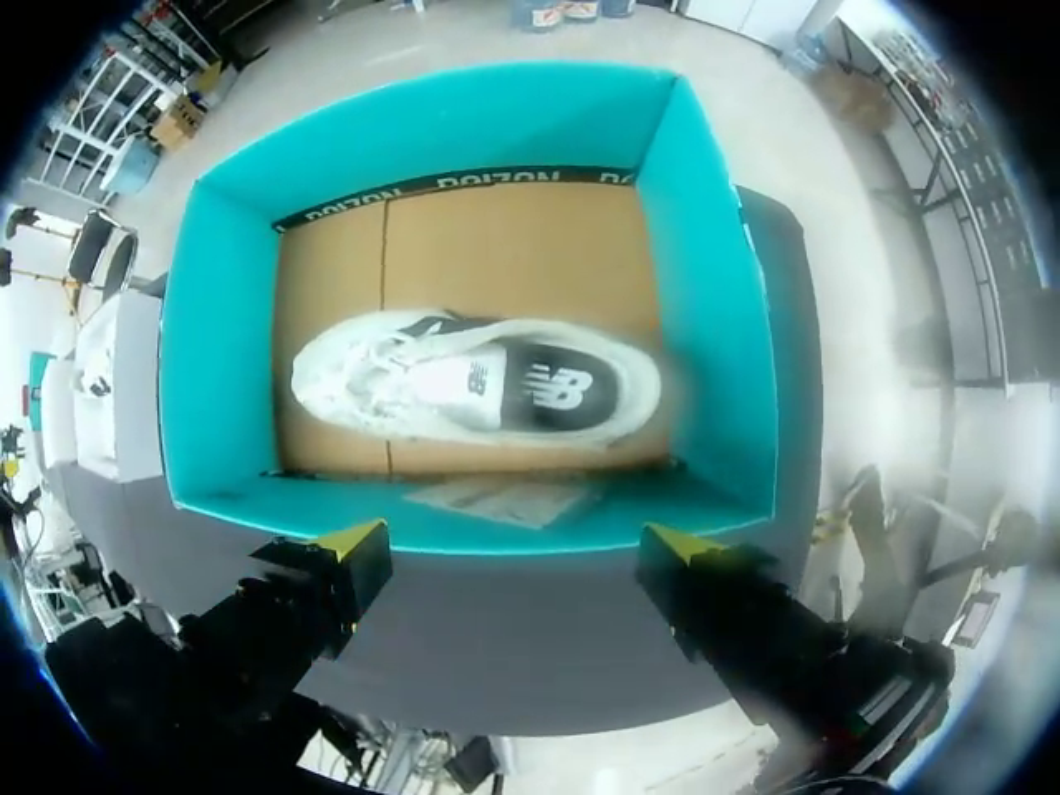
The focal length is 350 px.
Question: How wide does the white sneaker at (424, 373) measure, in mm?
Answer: 73mm wide.

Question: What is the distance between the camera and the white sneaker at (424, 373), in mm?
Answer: Maybe 214mm.

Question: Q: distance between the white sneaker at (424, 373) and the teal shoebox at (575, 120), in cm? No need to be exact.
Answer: Best guess: 22cm.

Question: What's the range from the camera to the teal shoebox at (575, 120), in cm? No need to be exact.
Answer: It's about 20cm away.

